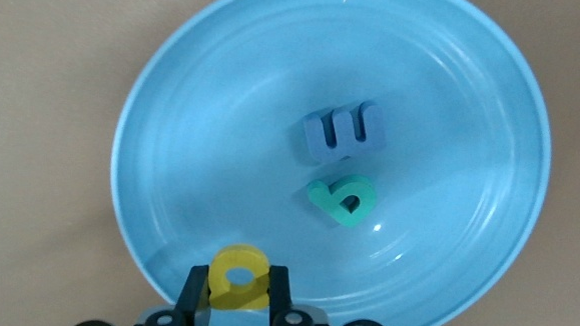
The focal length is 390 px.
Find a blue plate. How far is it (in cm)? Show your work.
Position in the image: (190, 97)
Endpoints: (122, 112), (548, 179)
Apparent size = sqrt((548 - 122)^2 + (179 - 112)^2) = 431 px
Real size ≈ 18.8 cm
Distance = focal length * real size / apparent size = 390 * 18.8 / 431 = 17.0 cm
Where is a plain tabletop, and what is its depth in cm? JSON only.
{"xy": [30, 48], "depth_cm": 17.6}
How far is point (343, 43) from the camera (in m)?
0.170
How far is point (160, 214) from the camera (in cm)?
19.1
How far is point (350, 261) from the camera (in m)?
0.210
